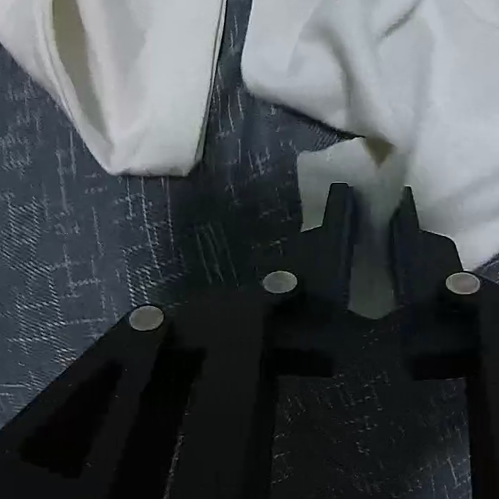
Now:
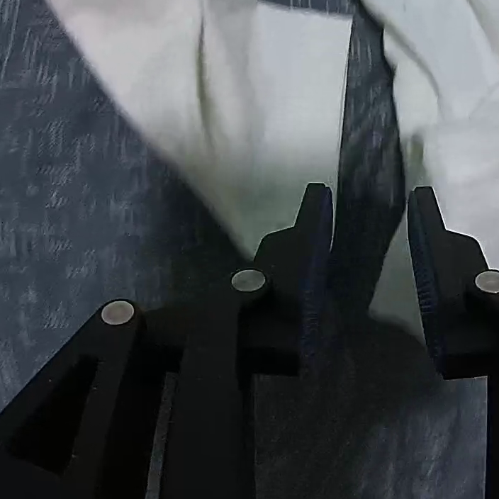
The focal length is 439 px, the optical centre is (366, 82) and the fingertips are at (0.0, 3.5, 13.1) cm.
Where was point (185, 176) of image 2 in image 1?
[55, 98]
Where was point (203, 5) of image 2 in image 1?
out of view
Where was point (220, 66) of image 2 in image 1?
out of view
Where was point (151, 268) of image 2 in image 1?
[29, 199]
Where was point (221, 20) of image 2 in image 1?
out of view
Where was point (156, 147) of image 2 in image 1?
[30, 74]
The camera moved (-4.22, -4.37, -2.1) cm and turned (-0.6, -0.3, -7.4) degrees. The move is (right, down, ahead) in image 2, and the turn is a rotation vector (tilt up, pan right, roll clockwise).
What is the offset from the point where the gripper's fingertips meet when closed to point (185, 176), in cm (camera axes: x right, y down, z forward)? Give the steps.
Same point in image 1: (55, 98)
Lens distortion: too large to triangulate
Depth by eye ≈ 14.2 cm
Right of the camera ≈ -6.4 cm
Down from the camera ≈ 3.3 cm
Offset = (right, down, depth) − fingertips = (-6.4, 3.3, 14.2) − (0.0, 3.5, 13.1) = (-6.4, -0.2, 1.1) cm
Between the fingers? no
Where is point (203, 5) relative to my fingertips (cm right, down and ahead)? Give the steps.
Same point in image 1: out of view, so can't triangulate
Depth by eye ≈ 15.5 cm
Right of the camera ≈ -6.1 cm
Down from the camera ≈ -2.9 cm
Offset = (right, down, depth) − fingertips = (-6.1, -2.9, 15.5) − (0.0, 3.5, 13.1) = (-6.1, -6.4, 2.4) cm
Between the fingers? no
